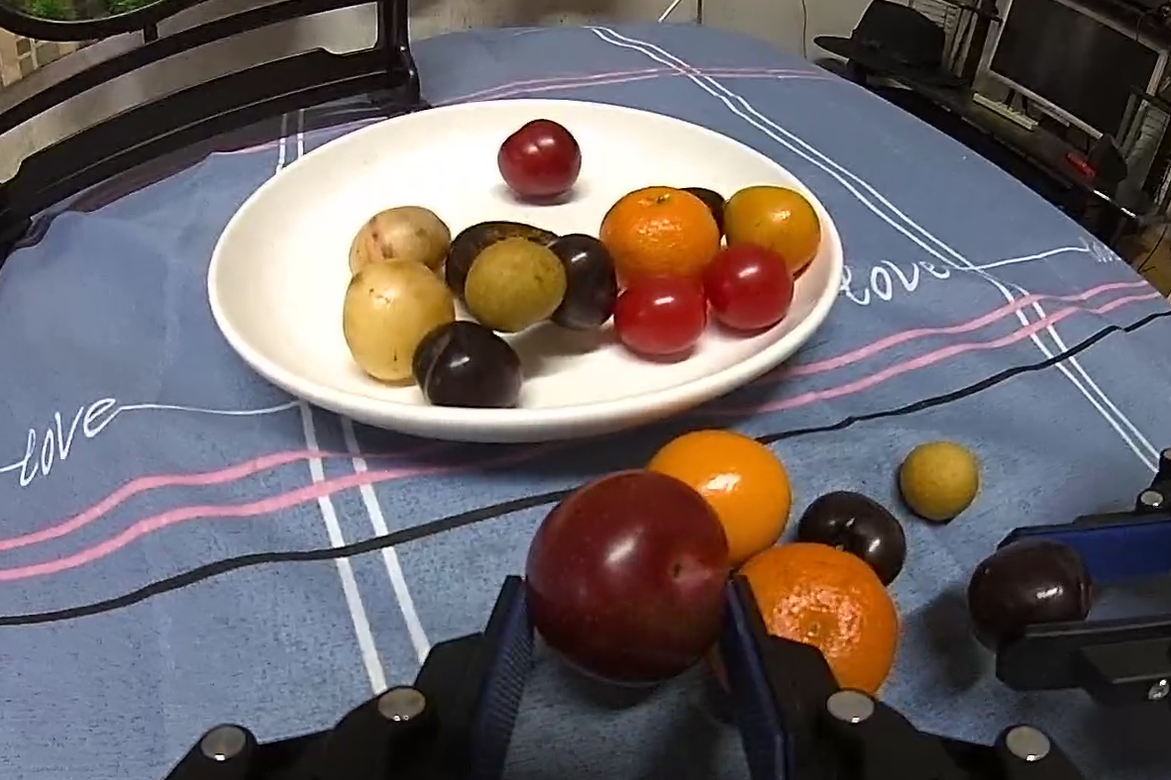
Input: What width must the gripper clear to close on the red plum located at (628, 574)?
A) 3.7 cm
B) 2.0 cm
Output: A
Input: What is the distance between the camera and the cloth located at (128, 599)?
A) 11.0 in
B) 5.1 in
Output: B
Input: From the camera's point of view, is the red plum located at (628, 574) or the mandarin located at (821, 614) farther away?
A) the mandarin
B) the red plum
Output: A
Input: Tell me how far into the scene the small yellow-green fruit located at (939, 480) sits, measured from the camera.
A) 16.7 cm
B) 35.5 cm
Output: A
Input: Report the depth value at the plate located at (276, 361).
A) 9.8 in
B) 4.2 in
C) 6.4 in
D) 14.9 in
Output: C
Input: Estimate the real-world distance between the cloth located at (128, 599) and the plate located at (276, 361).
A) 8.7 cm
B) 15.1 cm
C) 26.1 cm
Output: A
